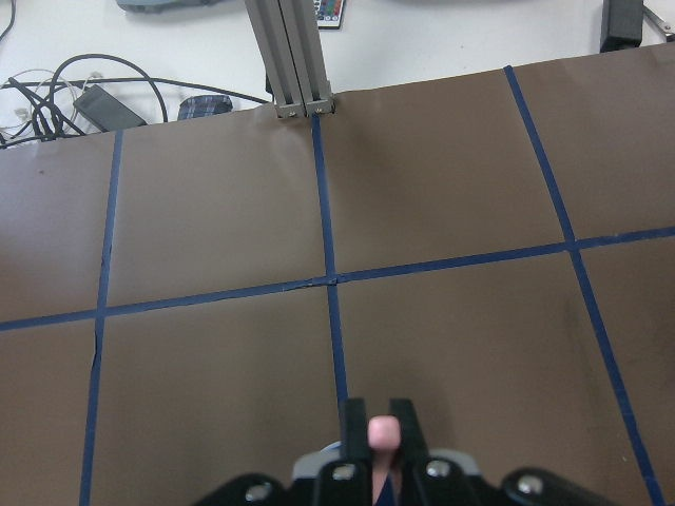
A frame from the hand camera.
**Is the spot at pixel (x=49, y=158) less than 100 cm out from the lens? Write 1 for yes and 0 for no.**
1

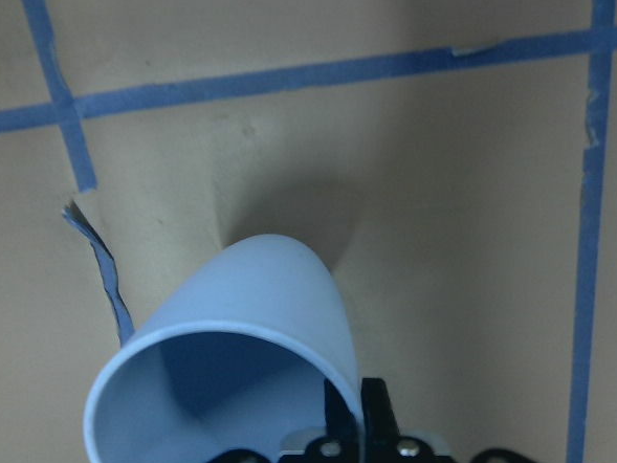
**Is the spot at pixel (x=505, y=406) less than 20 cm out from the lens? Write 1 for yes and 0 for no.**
0

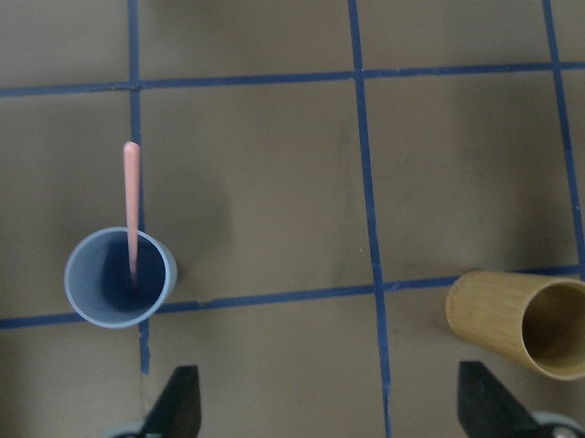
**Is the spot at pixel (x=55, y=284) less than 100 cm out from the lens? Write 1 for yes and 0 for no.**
1

